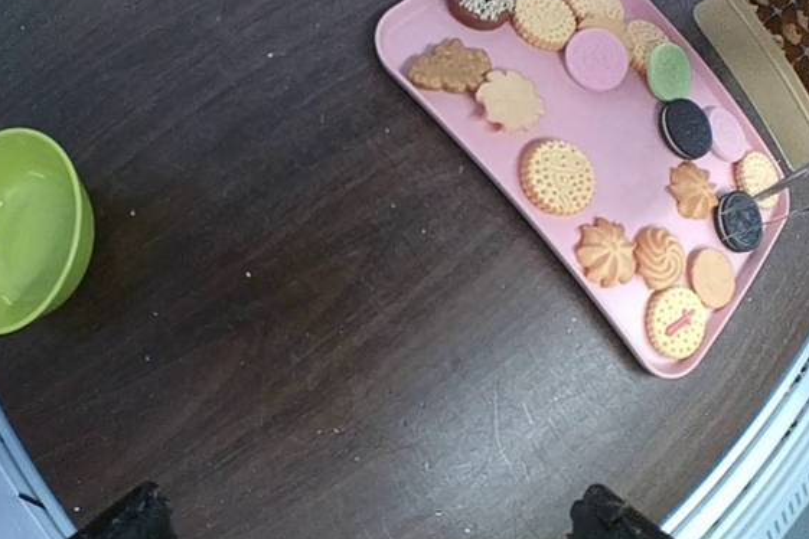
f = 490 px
(1) From the camera's view, if a tape measure were pulled out from the pink sandwich disc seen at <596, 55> to reach the gripper, which way would it extend, left or right?
A: right
B: left
Solution: B
(2) If someone wants the gripper to back off from the pink sandwich disc, which way, right or left, should they move it in the camera's view?
A: left
B: right
Solution: A
(3) Is a small rightward camera yaw a good way to centre the pink tray seen at <612, 124>?
A: no
B: yes
Solution: B
(4) Could the gripper sweep through the whole left half of the photo and hit the part of the pink tray seen at <612, 124>?
A: no
B: yes
Solution: A
